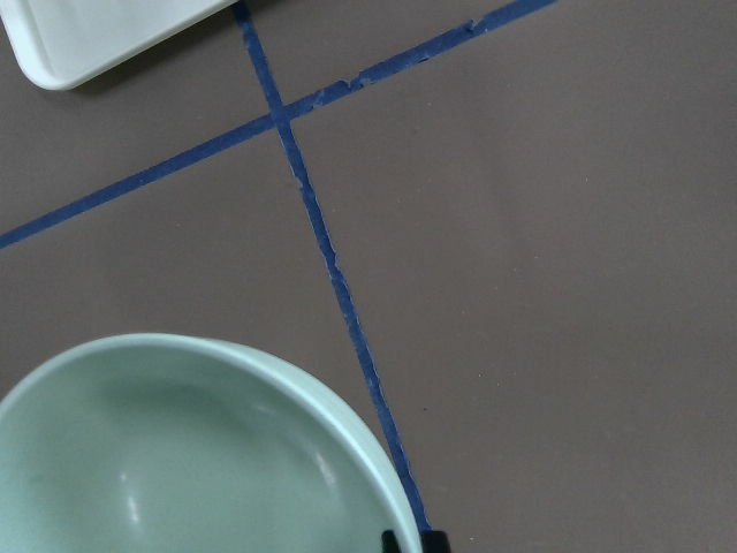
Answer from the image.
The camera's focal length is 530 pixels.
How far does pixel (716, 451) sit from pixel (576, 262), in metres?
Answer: Roughly 0.138 m
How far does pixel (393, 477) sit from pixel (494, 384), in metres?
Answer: Roughly 0.173 m
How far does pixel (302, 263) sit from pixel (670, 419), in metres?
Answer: Roughly 0.248 m
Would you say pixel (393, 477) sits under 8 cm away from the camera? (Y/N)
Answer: N
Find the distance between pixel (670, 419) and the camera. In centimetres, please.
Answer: Roughly 31.6 cm
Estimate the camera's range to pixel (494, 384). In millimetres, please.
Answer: Roughly 338 mm
